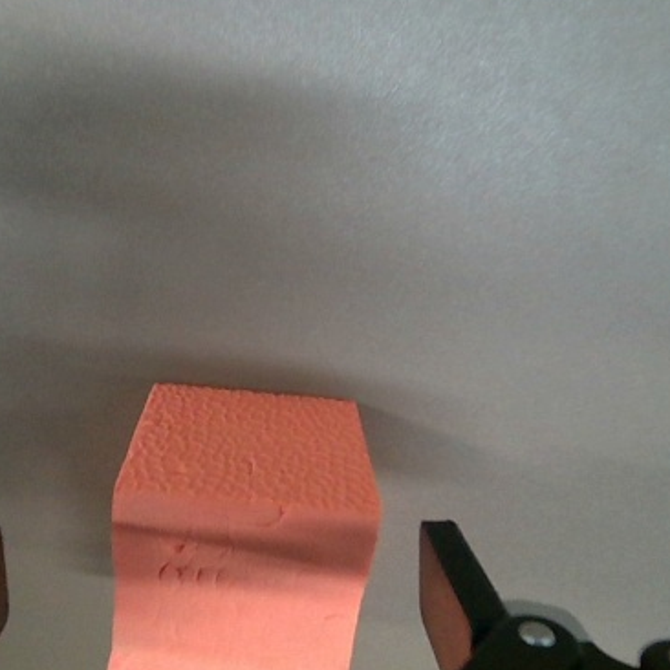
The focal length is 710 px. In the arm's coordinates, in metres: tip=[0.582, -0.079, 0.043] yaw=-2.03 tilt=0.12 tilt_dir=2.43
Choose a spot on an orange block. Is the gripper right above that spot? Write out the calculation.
Orange block: pixel (246, 572)
Going straight down, the gripper lands at: (216, 555)
Error right in the image ≈ 0.007 m
Error up in the image ≈ 0.004 m
Image right, in the arm's axes = (cos(yaw), sin(yaw)) = (cos(-2.03), sin(-2.03)) = (-0.443, -0.896)
Image up, in the arm's axes = (-sin(yaw), cos(yaw)) = (0.896, -0.443)
Move = error right · image right + error up · image up = 0.007 · (-0.443, -0.896) + 0.004 · (0.896, -0.443) = (0.000, -0.008) m
Goal = tip + move = (0.582, -0.079) + (0.000, -0.008) = (0.582, -0.087) m
Distance to move = √(0.000² + (-0.008)²) = 0.008 m
Lined up (within 0.02 m)? 0.008 < 0.02, so yes
